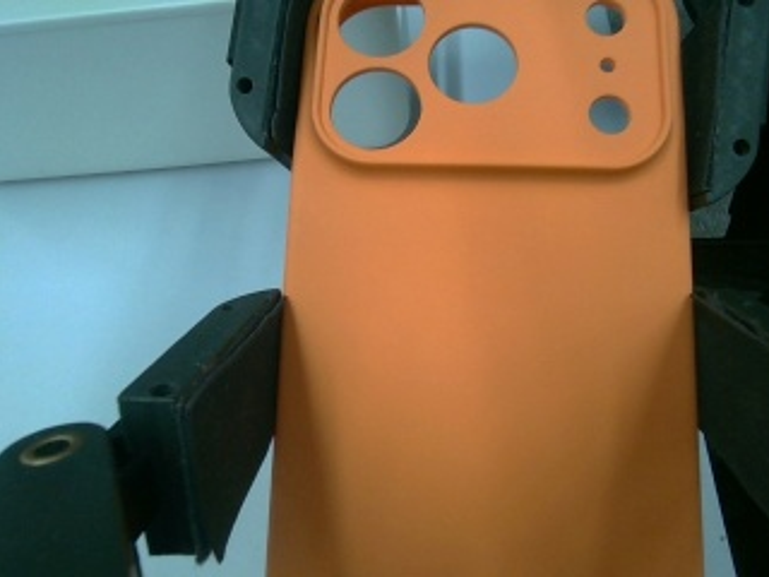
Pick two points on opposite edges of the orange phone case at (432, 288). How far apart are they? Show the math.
Actual span ~ 6.8 cm
Edges: (287, 288), (690, 288)
Span in pixels = 690 - 287 = 403 px
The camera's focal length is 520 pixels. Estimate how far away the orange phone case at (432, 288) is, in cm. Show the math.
Distance from the camera = focal length * actual span / span in pixels = 520 * 6.8 / 403 = 8.8 cm
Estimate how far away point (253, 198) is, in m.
0.272
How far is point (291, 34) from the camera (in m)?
0.094
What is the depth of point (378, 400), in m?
0.083
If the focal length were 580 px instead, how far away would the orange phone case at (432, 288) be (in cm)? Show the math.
Distance from the camera = focal length * actual span / span in pixels = 580 * 6.8 / 403 = 9.8 cm
